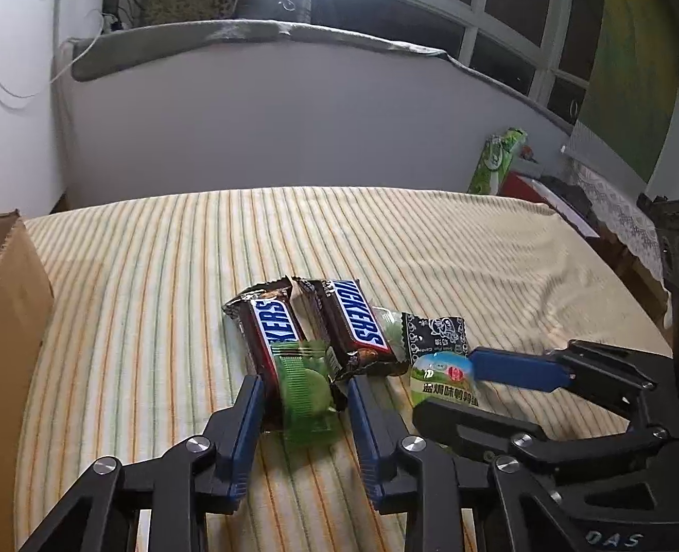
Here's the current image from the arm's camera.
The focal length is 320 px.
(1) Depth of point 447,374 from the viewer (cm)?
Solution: 13.8 centimetres
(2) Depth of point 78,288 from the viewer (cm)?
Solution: 14.6 centimetres
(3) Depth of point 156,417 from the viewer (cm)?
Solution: 10.8 centimetres
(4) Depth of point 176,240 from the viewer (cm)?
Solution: 19.5 centimetres
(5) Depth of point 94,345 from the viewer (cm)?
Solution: 12.3 centimetres
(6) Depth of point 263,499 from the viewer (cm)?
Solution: 9.4 centimetres
